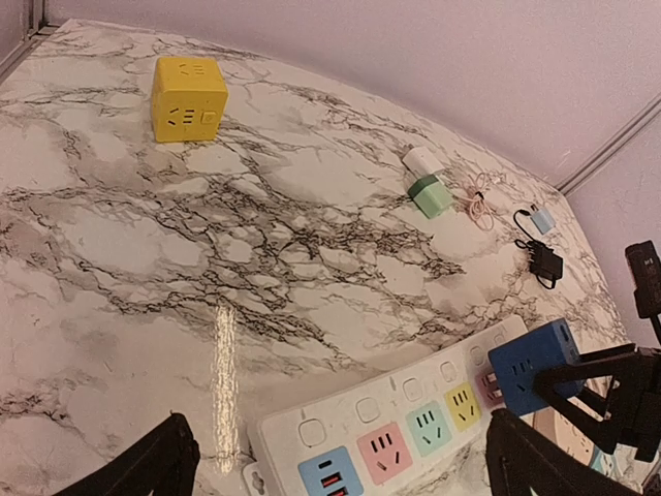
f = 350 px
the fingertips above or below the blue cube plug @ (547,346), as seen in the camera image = below
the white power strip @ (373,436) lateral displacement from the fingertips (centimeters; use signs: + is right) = 2
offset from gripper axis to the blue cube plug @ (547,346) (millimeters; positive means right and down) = [152, 64]
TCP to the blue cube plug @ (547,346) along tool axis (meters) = 0.11
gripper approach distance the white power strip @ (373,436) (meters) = 0.07
